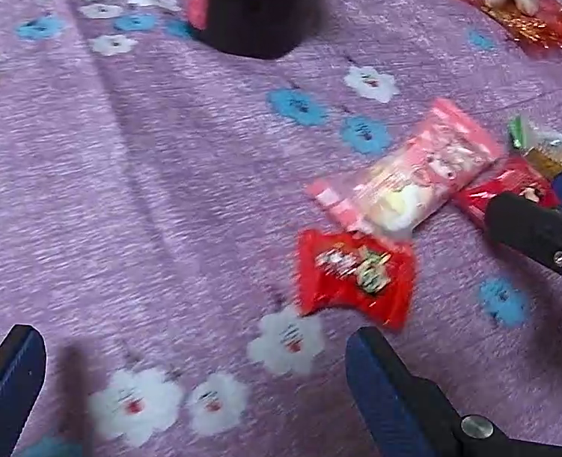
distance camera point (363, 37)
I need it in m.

About 0.227 m

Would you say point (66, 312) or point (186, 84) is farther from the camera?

Point (186, 84)

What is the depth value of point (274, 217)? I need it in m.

About 0.161 m

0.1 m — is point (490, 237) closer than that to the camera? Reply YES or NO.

NO

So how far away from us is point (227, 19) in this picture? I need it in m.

About 0.184 m

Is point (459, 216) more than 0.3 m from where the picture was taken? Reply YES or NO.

NO

